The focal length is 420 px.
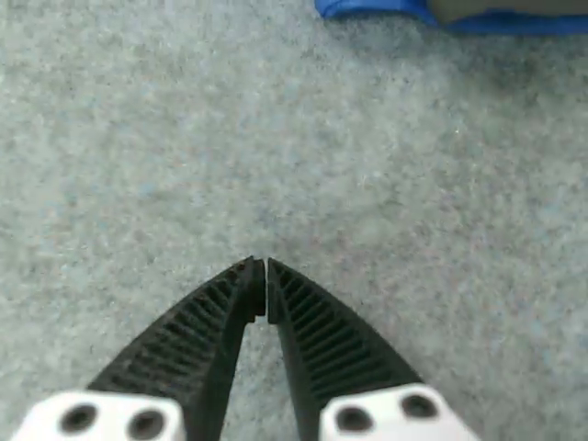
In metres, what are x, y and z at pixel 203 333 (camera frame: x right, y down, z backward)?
(-0.020, 0.027, -0.097)

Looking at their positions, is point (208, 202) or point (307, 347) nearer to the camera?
point (307, 347)

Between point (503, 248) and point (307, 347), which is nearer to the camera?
point (307, 347)

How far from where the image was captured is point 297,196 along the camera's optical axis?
0.458ft

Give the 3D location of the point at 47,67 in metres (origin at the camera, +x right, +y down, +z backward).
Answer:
(-0.080, -0.049, -0.139)

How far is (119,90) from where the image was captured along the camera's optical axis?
0.458 feet

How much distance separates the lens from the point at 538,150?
14.4 cm

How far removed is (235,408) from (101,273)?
0.061m

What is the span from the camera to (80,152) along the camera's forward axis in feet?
0.451

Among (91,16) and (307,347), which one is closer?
(307,347)

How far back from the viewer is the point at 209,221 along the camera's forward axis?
0.137 m

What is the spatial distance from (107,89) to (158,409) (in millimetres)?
107

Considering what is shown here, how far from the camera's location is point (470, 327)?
13.9 cm

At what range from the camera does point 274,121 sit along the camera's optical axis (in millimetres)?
141

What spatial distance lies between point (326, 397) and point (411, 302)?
6.6 centimetres

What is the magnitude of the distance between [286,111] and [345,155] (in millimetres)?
25

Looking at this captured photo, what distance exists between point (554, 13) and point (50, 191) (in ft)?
0.564

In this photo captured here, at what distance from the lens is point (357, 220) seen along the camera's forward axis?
14.0cm

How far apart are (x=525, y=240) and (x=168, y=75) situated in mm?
133

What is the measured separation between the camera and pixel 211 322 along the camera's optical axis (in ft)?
0.330

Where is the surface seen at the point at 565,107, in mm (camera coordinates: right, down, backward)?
(97, -38, -146)
